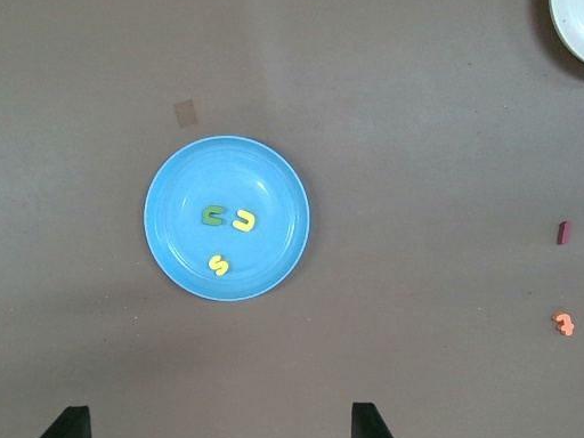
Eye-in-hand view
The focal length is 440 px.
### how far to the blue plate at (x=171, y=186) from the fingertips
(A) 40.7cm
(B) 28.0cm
A

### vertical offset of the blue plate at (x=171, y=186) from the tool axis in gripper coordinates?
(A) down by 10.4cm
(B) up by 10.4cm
B

